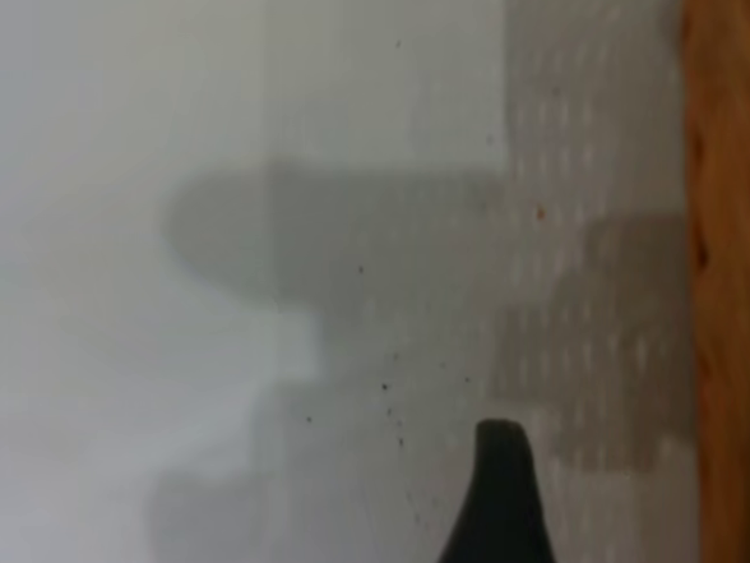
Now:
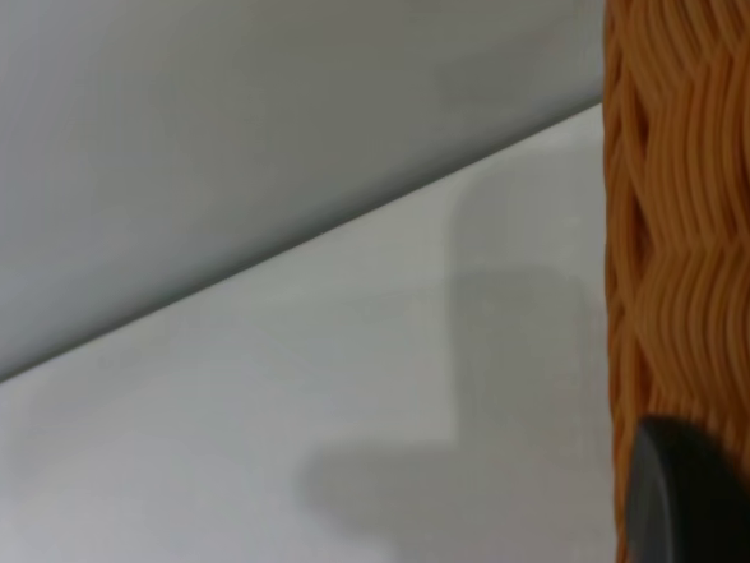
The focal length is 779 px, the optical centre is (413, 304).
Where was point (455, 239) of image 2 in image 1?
out of view
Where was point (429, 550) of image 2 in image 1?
[262, 142]
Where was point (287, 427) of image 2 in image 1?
out of view
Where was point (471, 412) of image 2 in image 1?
out of view
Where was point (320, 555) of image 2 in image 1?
[79, 142]
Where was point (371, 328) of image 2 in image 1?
out of view
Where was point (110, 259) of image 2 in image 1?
out of view
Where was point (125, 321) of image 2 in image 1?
out of view
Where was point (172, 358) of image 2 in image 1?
out of view
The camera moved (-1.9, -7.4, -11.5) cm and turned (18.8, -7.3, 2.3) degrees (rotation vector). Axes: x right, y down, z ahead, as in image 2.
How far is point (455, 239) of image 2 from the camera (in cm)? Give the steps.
Same point in image 1: out of view, so can't triangulate
Estimated depth ≈ 36.9 cm
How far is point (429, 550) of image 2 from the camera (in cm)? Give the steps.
Same point in image 1: (262, 142)
Lens distortion: small
With the camera's turn undone = (262, 142) rotated by (-18.8, 7.3, -2.3) degrees = (364, 405)
Disparity in y = 405 − 550 = -145 px
Pixels from centre = 405 − 304 = 101 px
Depth = (focal length × move down − pixels from centre × move ahead) ÷ disparity = (779 × (-7.4) − 101 × (-11.5)) ÷ (-145) = (-5764.6 − (-1161.5)) ÷ (-145) = -4603.1 ÷ (-145) = 31.7 cm
